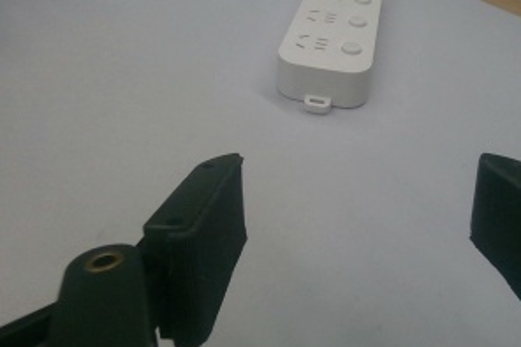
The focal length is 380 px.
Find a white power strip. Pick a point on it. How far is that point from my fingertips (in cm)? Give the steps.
Where the fingertips would meet: pixel (346, 177), depth ≈ 11.2 cm
White power strip: pixel (326, 51), depth ≈ 27.2 cm
Forward = object depth − fingertip depth = 27.2 − 11.2 = 16.0 cm
Right of the fingertips ≈ -0.2 cm
Down from the fingertips ≈ -7.9 cm
Total distance = √(forward² + right² + down²) = √(16.0² + (-0.2)² + (-7.9)²) = 17.8 cm
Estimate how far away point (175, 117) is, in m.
0.259
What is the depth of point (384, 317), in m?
0.177
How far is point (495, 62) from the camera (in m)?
0.344
